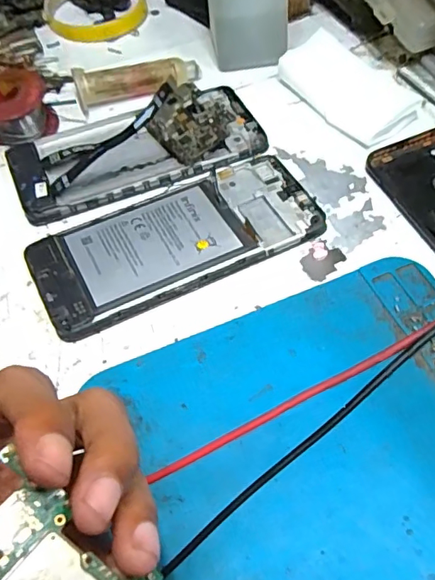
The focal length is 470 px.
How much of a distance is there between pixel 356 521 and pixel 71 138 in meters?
0.298

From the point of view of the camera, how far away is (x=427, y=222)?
0.921 feet

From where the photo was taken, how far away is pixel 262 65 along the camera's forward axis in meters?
0.404

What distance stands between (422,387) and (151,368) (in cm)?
13.2

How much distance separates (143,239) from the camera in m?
0.285

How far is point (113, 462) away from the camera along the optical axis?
4.62 inches

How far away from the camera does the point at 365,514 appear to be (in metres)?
0.180

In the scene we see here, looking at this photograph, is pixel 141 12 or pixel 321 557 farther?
pixel 141 12

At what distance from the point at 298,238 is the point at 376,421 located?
0.379 feet

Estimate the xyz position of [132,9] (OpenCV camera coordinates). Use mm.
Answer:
(-64, -219, 464)

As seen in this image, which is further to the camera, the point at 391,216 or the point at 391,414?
the point at 391,216

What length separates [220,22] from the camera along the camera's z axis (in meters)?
0.385

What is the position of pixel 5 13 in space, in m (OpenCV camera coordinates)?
(-0.170, -0.216, 0.477)

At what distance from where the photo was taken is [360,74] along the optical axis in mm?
379

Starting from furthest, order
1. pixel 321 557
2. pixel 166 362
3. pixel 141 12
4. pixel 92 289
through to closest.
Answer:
pixel 141 12
pixel 92 289
pixel 166 362
pixel 321 557

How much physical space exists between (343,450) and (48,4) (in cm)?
45.6

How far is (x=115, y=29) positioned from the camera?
45.0 cm

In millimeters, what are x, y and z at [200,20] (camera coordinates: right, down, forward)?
(-9, -214, 464)

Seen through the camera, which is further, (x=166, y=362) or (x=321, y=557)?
(x=166, y=362)

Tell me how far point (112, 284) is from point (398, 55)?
28.2cm

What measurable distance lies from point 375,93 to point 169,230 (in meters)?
0.203

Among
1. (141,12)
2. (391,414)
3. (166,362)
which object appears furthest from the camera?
(141,12)

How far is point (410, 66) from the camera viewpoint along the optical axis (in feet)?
1.218
